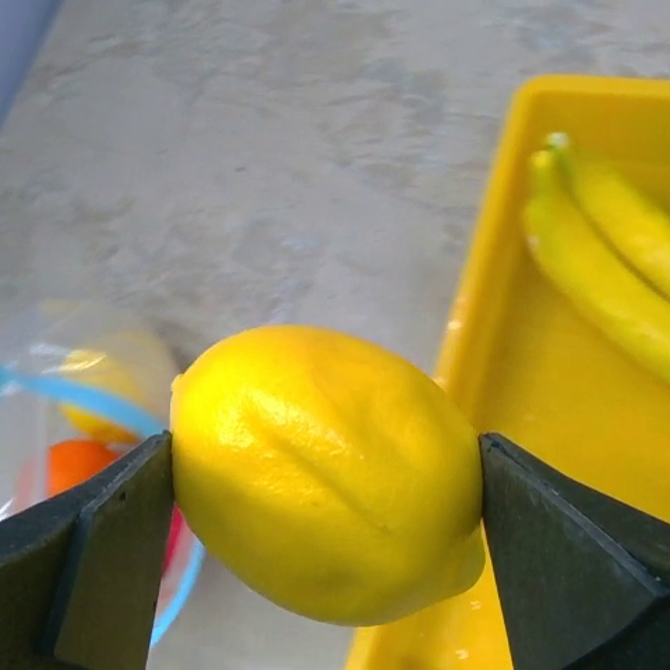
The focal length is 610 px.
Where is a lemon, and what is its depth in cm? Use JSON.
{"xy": [327, 457], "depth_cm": 12.3}
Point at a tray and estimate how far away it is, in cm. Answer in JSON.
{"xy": [549, 390], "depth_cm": 35.4}
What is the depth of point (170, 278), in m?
0.474
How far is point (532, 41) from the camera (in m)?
0.421
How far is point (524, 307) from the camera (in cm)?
37.1
